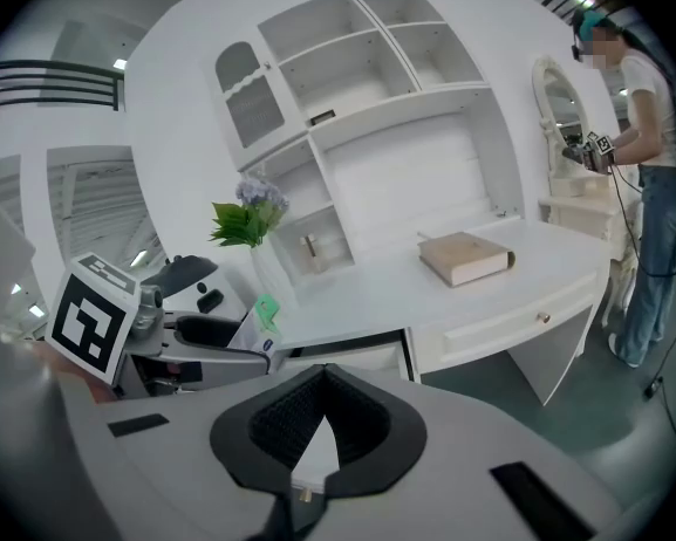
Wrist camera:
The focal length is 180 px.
depth of pixel [352, 175]
Reply in plain English.
Answer:
75.3 cm.
depth of pixel [233, 239]
Reply in plain English.
Answer:
40.0 cm.
depth of pixel [274, 122]
Reply in plain English.
Answer:
48.9 cm.
depth of pixel [484, 315]
Reply in plain English.
Answer:
27.8 cm.
depth of pixel [216, 143]
Reply in plain English.
Answer:
74.4 cm.
depth of pixel [248, 302]
Reply in plain English.
Answer:
108.8 cm.
How far back from the lens is pixel [369, 402]? Reply in plain English.
Answer:
Depth: 6.7 cm.
For the log: distance between pixel [352, 175] and pixel [233, 239]? Reply in plain English.
Answer:
I'd say 59.8 cm.
